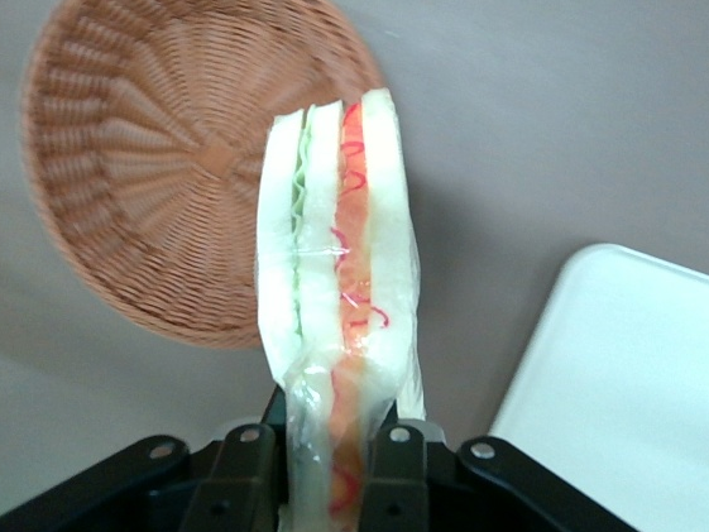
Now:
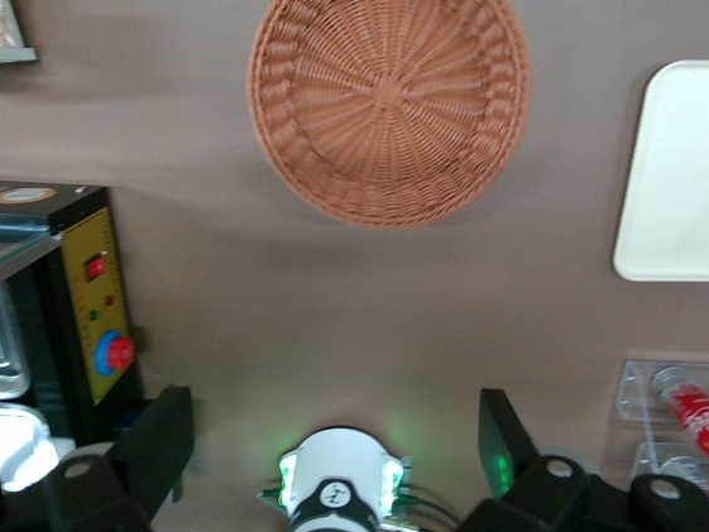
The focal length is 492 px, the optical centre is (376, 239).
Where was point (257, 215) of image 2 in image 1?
[36, 256]
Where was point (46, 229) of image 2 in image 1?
out of view
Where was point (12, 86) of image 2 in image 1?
out of view
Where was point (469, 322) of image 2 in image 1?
hidden
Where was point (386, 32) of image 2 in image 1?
[234, 79]
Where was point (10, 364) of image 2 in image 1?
out of view
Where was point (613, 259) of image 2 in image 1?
hidden
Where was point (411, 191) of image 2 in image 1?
[219, 295]
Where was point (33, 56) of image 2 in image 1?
out of view
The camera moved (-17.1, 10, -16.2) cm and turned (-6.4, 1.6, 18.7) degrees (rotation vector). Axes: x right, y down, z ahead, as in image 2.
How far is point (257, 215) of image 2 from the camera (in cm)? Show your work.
Match in image 1: (36, 256)
Lens distortion: small
Without the rotation = (36, 256) rotated by (6.4, -1.6, -18.7) degrees = (34, 313)
Shift in x = 34 − 257 = -223 px
Pixels from centre = 34 − 376 = -342 px
Depth = (focal length × move right − pixels from centre × move ahead) / shift = (492 × (-17.1) − (-342) × (-16.2)) / (-223) = (-8413.2 − 5540.4) / (-223) = -13953.6 / (-223) = 62.6 cm
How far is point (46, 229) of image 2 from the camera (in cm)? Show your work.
Match in image 1: out of view, so can't triangulate
Depth by eye ≈ 50.4 cm
